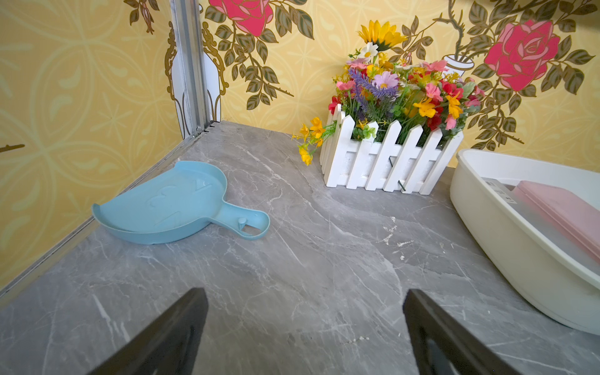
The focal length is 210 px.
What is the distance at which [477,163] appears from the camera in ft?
1.286

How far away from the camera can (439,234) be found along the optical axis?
1.030ft

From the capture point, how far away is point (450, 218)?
34.8 cm

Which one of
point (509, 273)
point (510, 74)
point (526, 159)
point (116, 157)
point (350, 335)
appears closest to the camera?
point (350, 335)

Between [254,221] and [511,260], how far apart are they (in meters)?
0.305

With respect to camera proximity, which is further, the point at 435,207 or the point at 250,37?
the point at 250,37

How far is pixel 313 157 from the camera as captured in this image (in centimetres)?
43.5

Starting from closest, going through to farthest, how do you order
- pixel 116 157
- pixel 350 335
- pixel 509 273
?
1. pixel 350 335
2. pixel 509 273
3. pixel 116 157

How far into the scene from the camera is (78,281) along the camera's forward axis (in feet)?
0.633

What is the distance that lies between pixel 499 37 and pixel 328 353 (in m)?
0.575

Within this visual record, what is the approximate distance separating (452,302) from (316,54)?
44.9 cm

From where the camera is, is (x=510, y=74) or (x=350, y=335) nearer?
(x=350, y=335)

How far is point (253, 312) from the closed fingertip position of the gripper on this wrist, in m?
0.127

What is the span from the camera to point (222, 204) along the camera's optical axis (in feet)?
0.840

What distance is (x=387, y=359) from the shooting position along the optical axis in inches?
7.19

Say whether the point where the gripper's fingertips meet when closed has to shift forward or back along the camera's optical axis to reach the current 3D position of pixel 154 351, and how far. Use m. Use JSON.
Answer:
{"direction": "back", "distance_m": 0.029}

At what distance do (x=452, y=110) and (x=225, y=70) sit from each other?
445mm

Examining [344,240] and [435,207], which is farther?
[435,207]

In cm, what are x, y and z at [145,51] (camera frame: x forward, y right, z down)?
(34.5, -25.7, -20.1)

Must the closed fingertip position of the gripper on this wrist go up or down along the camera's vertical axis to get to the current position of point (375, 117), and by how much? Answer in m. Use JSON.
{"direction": "up", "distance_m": 0.137}

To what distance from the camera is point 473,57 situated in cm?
41.9

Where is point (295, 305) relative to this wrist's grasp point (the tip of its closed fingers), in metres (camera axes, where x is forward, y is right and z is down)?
(0.110, -0.006, 0.063)

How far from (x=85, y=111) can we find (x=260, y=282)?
0.981 ft

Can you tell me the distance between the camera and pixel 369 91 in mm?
263

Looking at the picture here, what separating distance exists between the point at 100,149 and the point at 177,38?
251 millimetres

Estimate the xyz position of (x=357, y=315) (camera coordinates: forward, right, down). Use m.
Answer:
(0.208, 0.056, 0.124)

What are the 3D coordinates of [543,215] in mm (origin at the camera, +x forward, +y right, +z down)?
(313, 362, 47)
